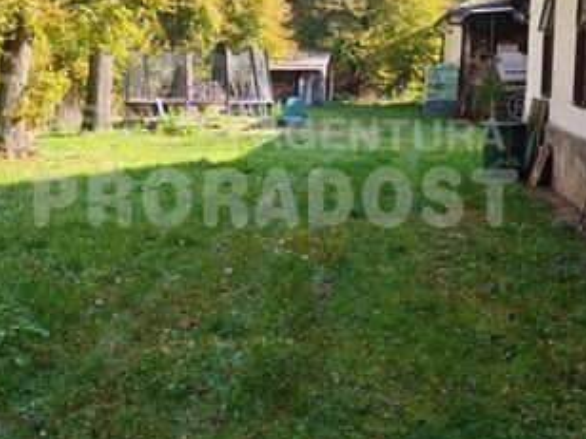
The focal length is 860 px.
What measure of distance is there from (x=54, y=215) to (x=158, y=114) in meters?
14.2

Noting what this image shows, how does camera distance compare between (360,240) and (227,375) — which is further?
(360,240)

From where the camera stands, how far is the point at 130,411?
3829 millimetres

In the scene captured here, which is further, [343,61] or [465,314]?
[343,61]

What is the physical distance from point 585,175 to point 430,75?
16790 millimetres

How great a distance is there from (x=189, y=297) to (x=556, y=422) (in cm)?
254

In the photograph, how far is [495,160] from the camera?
484 inches

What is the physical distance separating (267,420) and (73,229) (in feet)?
13.3

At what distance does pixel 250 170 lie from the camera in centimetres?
1159

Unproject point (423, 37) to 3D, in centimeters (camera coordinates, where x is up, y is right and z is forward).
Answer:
(645, 455, 3065)

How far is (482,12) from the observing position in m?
21.5

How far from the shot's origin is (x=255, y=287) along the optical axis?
5.93 metres

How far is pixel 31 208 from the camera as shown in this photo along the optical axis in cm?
836

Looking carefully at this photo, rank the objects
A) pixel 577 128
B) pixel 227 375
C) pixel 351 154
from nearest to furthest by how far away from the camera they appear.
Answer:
1. pixel 227 375
2. pixel 577 128
3. pixel 351 154

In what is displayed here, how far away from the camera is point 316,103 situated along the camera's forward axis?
104 ft

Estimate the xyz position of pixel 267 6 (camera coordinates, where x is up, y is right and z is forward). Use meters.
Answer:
(6.49, -0.78, 25.97)

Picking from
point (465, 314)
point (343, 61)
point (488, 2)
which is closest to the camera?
point (465, 314)

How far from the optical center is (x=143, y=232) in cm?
739

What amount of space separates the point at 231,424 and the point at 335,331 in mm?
1406

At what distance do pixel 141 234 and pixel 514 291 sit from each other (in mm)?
3072

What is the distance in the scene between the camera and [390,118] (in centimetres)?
2339

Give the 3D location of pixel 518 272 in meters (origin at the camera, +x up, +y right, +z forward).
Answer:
(-0.38, 1.63, 6.57)
